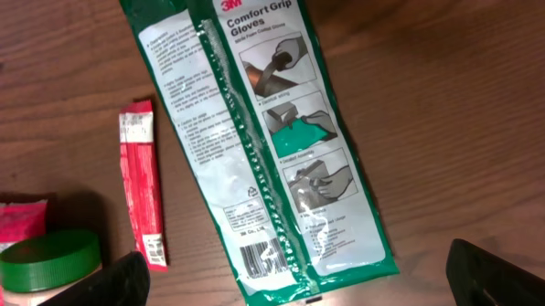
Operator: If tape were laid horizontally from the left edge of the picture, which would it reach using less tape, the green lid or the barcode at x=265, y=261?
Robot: the green lid
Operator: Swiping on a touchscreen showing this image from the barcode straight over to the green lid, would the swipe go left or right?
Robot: left
